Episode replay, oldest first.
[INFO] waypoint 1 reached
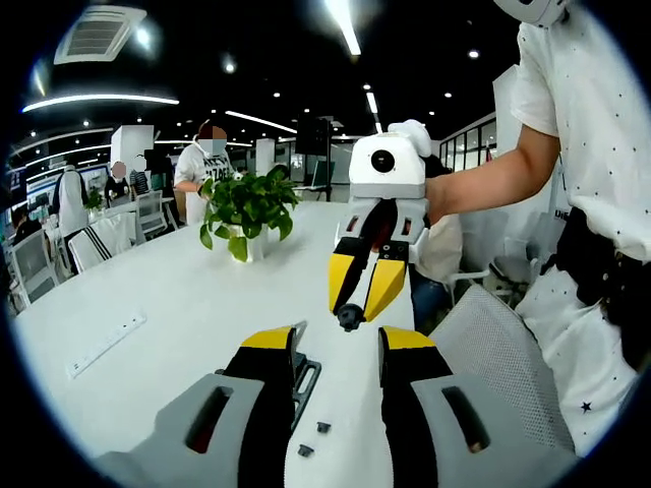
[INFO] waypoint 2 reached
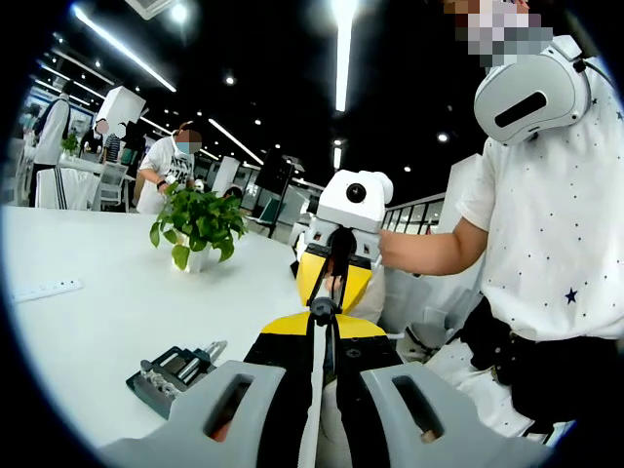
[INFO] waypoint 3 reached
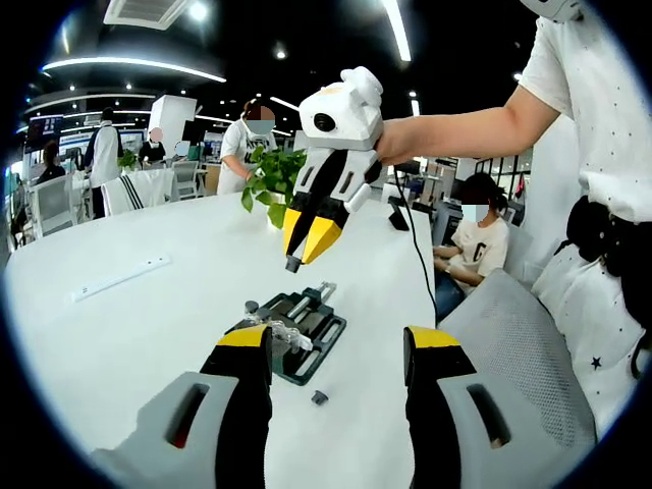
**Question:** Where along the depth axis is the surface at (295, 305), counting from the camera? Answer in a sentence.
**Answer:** The range from the camera to the surface at (295, 305) is 340 mm.

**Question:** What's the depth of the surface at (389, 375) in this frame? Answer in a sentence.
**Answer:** The depth of the surface at (389, 375) is 248 mm.

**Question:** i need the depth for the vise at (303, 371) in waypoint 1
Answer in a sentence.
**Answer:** The distance between the camera and the vise at (303, 371) in waypoint 1 comes out to 290 mm.

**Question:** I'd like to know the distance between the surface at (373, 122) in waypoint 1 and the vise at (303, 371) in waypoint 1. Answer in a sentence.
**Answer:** The distance of the surface at (373, 122) in waypoint 1 from the vise at (303, 371) in waypoint 1 is about 5738 mm.

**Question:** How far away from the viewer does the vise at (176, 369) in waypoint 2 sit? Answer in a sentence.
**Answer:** The distance between the lens and the vise at (176, 369) in waypoint 2 is 206 mm.

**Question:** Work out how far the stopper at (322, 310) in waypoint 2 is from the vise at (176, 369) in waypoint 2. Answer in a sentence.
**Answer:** The vector from the stopper at (322, 310) in waypoint 2 to the vise at (176, 369) in waypoint 2 has a length of 295 mm.

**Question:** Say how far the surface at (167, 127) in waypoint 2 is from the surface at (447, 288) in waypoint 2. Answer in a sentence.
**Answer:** As the crow flies, the surface at (167, 127) in waypoint 2 to the surface at (447, 288) in waypoint 2 is 7563 mm.

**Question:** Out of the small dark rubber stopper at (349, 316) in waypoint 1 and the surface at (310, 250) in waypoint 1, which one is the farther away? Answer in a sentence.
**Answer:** Comparing how far the small dark rubber stopper at (349, 316) in waypoint 1 and the surface at (310, 250) in waypoint 1 are from the camera, the farther is the surface at (310, 250) in waypoint 1.

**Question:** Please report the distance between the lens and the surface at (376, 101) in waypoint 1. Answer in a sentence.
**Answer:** The camera sees the surface at (376, 101) in waypoint 1 at a depth of 3746 mm.

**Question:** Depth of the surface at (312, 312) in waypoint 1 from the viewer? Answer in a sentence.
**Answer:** The range from the camera to the surface at (312, 312) in waypoint 1 is 455 mm.

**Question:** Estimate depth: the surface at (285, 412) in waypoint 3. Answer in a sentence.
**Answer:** The distance from the camera to the surface at (285, 412) in waypoint 3 is 177 mm.

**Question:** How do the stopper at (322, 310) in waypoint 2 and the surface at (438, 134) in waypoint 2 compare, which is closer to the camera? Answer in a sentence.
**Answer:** Comparing how far the stopper at (322, 310) in waypoint 2 and the surface at (438, 134) in waypoint 2 are from the camera, the nearer is the stopper at (322, 310) in waypoint 2.

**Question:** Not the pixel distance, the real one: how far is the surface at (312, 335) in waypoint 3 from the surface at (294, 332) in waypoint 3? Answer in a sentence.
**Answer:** The actual distance between the surface at (312, 335) in waypoint 3 and the surface at (294, 332) in waypoint 3 is close to 50 mm.

